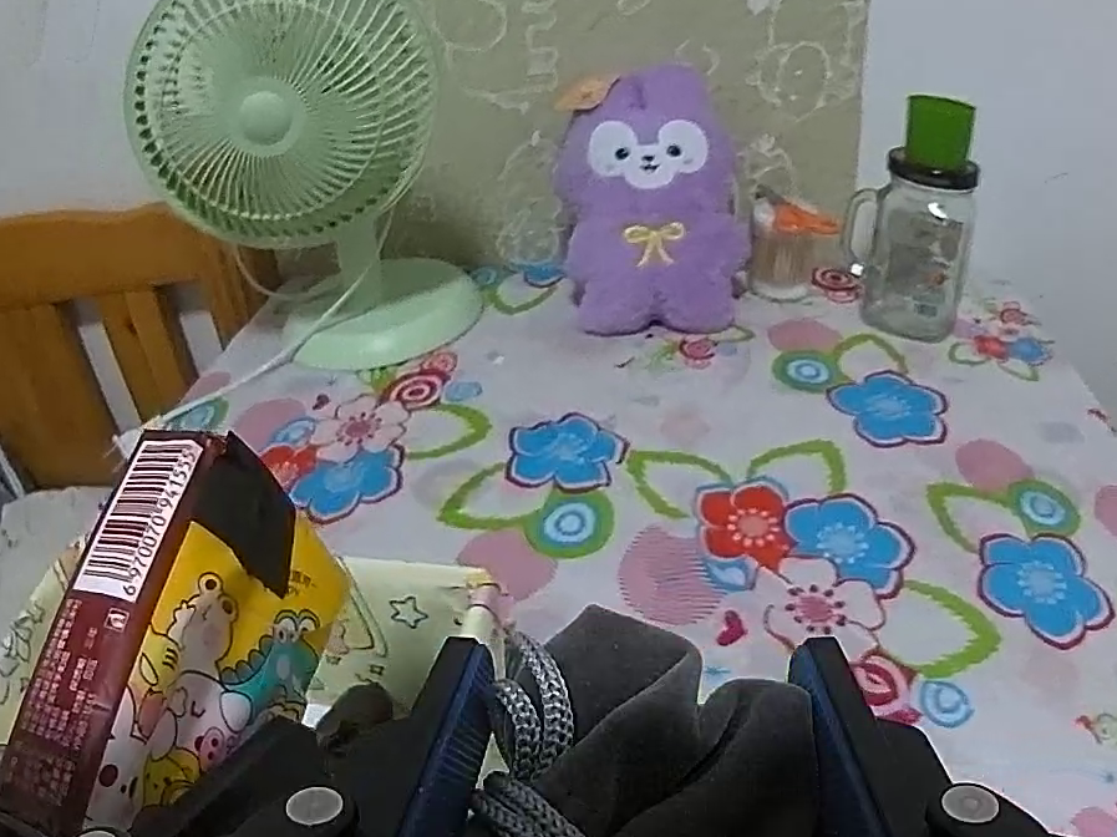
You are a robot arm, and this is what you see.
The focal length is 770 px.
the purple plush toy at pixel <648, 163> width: 0.125 meters
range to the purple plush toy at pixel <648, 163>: 0.546 meters
